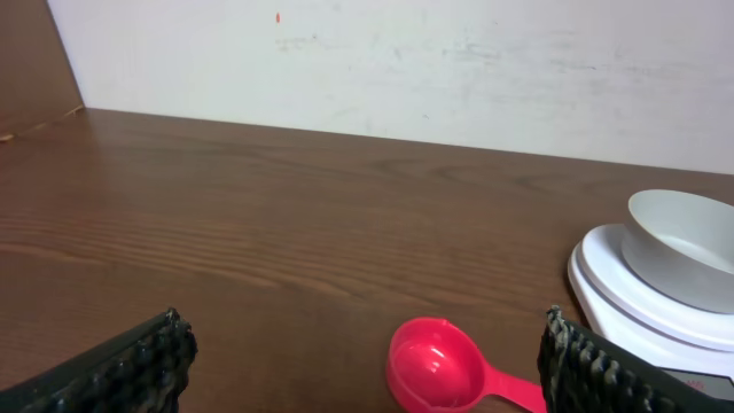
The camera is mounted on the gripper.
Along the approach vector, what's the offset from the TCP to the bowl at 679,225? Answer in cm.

21.5 cm along the approach axis.

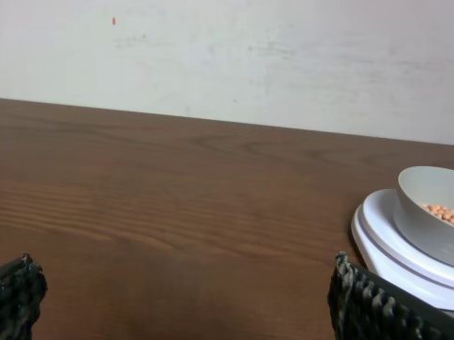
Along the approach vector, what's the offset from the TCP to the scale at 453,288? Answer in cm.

12.5 cm along the approach axis.

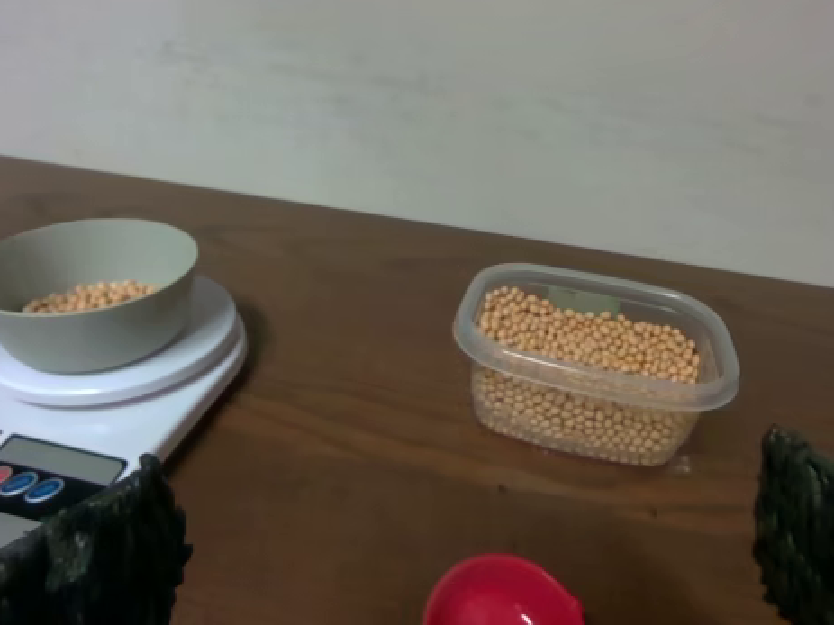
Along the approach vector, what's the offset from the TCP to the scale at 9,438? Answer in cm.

16.4 cm along the approach axis.

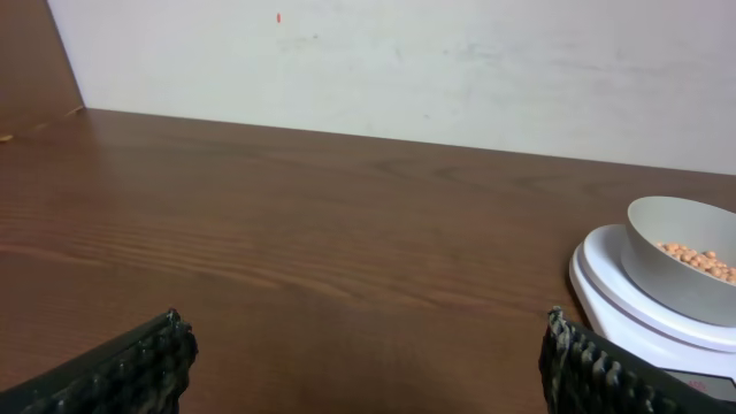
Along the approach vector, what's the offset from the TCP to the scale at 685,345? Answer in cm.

12.6 cm along the approach axis.

